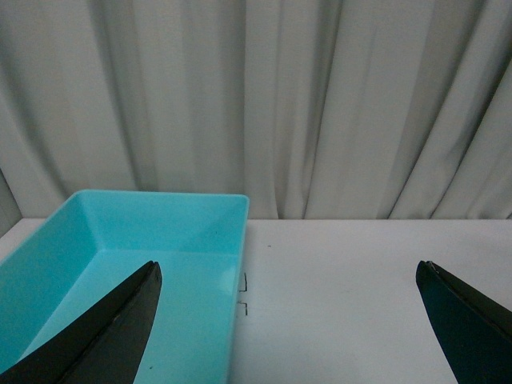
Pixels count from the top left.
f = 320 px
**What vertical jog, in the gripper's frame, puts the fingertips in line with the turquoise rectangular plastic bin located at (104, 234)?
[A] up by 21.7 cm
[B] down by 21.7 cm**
B

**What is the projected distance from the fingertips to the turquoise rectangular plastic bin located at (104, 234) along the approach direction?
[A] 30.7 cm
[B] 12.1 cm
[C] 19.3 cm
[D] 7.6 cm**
A

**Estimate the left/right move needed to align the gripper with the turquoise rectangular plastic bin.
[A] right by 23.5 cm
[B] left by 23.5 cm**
B

